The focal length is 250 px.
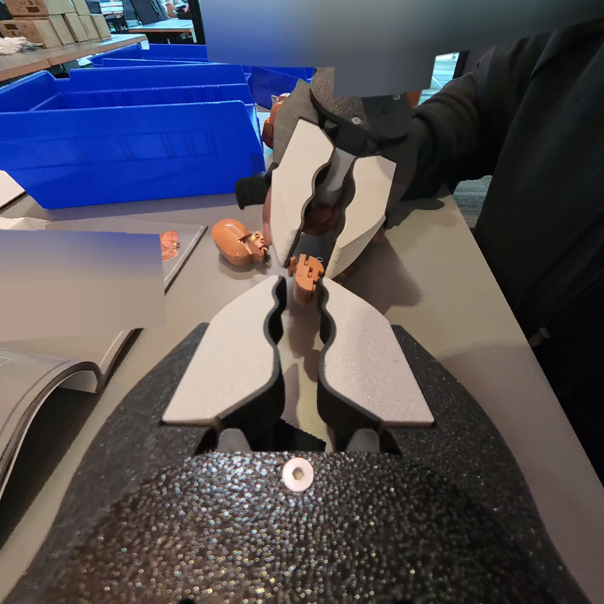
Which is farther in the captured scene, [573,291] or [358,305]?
[573,291]

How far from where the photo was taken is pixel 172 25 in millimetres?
2839

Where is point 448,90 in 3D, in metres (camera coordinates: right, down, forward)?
(0.173, -0.249, 0.299)

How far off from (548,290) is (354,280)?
14.3 centimetres

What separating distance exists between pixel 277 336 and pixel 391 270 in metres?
0.179

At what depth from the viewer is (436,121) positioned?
10.94 inches

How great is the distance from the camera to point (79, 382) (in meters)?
0.170

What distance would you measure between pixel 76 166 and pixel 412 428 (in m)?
0.403

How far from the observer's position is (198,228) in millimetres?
290

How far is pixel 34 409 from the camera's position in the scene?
0.441ft

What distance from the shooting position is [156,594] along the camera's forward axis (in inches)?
1.42

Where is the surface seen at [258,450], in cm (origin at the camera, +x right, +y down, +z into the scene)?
(-2.6, 8.9, 15.2)

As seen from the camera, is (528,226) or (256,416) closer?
(256,416)

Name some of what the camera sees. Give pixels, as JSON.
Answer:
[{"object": "grey table", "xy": [408, 327]}]

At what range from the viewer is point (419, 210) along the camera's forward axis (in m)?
0.314

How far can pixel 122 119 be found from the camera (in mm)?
255

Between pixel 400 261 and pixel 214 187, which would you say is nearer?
pixel 400 261

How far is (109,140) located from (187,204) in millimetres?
93
